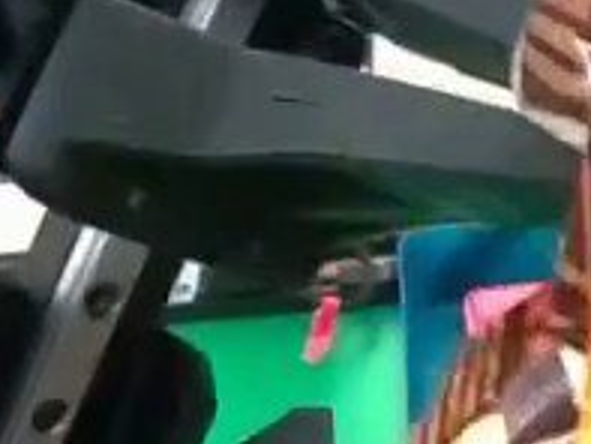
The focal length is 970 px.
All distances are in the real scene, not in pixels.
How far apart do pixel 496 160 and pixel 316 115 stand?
2.4cm

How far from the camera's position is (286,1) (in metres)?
0.15

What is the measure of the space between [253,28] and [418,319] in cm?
49.1

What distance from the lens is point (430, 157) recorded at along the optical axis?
0.11 meters

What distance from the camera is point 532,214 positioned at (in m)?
0.12

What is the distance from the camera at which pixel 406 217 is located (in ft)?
0.45

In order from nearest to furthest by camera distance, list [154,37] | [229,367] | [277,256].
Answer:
[154,37]
[277,256]
[229,367]

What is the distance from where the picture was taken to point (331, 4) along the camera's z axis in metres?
0.15

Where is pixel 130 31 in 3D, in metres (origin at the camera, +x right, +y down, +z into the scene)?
(-0.020, -0.024, 0.129)

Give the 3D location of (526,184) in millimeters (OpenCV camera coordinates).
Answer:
(27, -4, 110)

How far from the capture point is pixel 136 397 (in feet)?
0.59

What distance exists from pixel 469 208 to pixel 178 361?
0.245ft

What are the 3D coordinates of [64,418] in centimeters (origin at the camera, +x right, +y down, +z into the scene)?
(-3.6, 3.2, 16.2)

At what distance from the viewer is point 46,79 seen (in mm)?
130

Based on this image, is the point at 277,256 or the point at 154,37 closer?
the point at 154,37

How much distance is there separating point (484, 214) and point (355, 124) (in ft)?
0.07

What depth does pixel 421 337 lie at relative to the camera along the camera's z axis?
2.033 feet

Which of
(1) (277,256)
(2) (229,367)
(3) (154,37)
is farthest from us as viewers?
(2) (229,367)

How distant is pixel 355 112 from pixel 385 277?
564 millimetres

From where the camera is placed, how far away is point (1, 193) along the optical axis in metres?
0.84

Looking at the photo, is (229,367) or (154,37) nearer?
(154,37)
